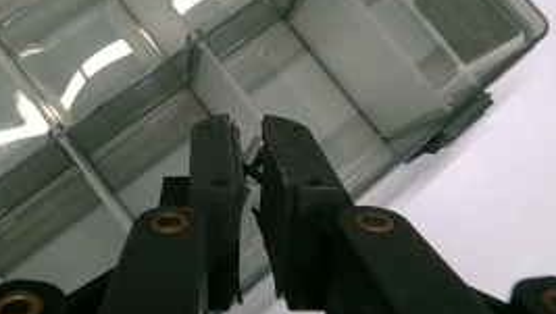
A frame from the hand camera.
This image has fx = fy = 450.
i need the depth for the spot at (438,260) around 6.8 cm
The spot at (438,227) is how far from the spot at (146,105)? around 12.0 cm
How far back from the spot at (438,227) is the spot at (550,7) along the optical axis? around 3.3 cm
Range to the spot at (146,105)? around 14.9 cm
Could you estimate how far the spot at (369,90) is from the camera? around 17.0 cm
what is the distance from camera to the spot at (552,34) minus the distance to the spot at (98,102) around 5.6 cm
